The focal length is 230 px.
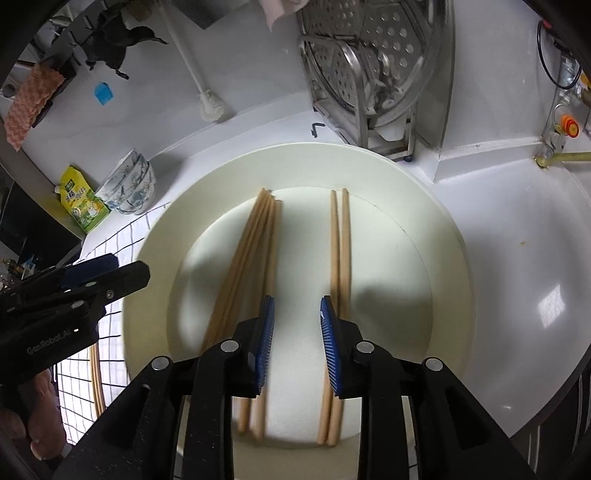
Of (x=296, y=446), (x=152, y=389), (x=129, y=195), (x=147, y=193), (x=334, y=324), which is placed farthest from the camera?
(x=147, y=193)

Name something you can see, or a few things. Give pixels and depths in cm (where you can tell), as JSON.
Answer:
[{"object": "cream plate", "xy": [424, 206], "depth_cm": 15.8}, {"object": "countertop", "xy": [518, 259]}]

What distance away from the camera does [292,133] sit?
365 mm

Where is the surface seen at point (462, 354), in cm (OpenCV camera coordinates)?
(9.8, 6.1, 9.8)

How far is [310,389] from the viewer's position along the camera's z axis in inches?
6.15

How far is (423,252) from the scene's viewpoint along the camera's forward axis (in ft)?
0.585

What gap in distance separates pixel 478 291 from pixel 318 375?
17.7cm

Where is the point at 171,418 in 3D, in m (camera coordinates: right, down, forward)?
(-0.039, 0.051, 0.048)

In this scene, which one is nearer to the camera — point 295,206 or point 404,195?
point 404,195

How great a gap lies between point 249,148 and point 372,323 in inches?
13.75

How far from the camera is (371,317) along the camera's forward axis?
173 millimetres

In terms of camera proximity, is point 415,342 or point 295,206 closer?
point 415,342

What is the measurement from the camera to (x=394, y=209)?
7.84 inches

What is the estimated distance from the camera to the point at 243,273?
0.219m

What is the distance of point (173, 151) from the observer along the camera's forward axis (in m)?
0.397

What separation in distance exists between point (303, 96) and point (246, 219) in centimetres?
30.4

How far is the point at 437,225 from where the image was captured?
0.151 m

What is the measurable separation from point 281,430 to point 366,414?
13.9 cm
